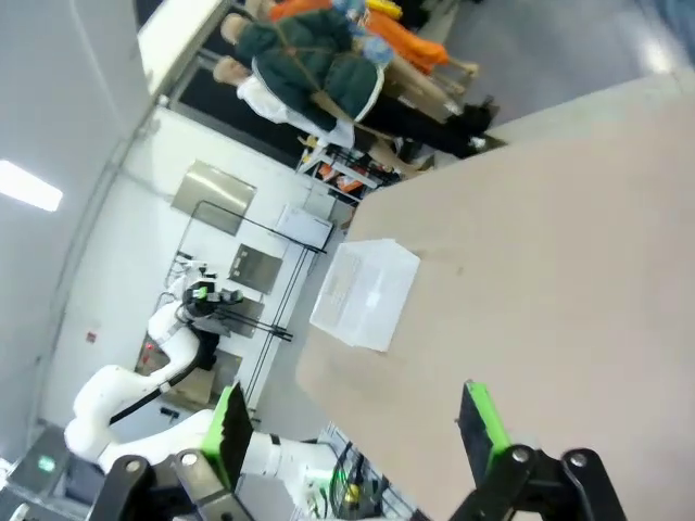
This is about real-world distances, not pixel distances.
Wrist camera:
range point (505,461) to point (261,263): 4.16 m
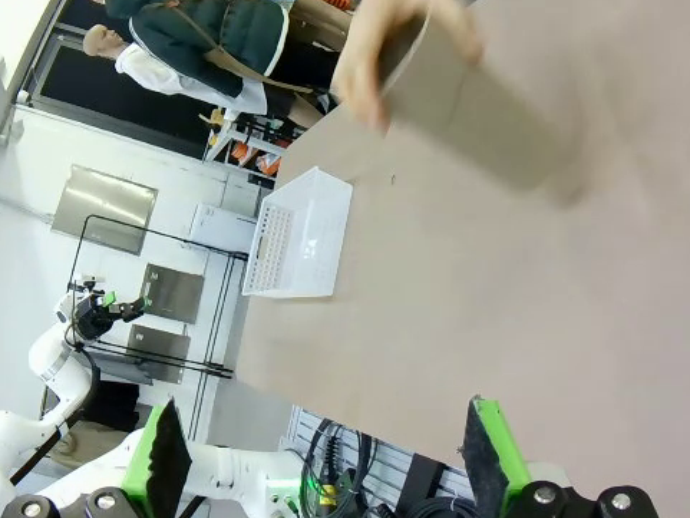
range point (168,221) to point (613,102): 4.17 m
